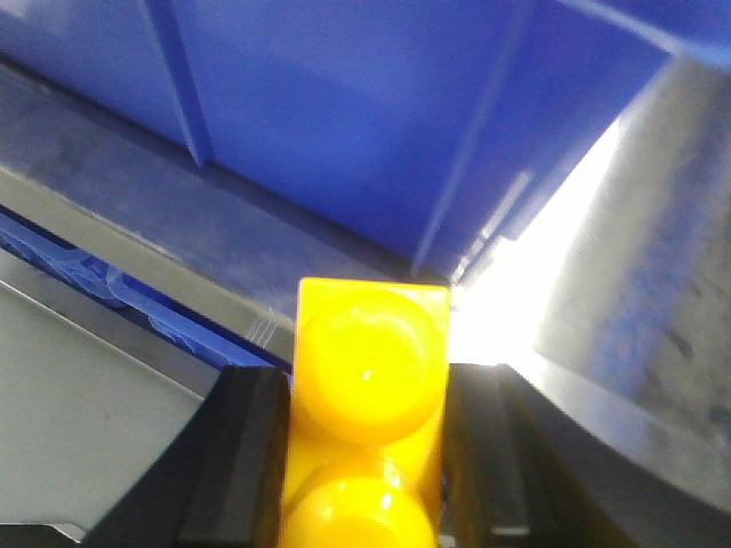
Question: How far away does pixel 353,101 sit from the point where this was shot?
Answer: ~6.6 inches

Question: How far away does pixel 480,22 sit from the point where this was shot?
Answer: ~4.9 inches

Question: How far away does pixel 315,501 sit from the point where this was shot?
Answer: ~3.7 inches

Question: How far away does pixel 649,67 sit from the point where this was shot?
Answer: ~4.9 inches

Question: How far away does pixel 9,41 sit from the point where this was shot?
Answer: ~9.7 inches

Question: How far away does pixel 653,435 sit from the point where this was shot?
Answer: ~8.5 inches

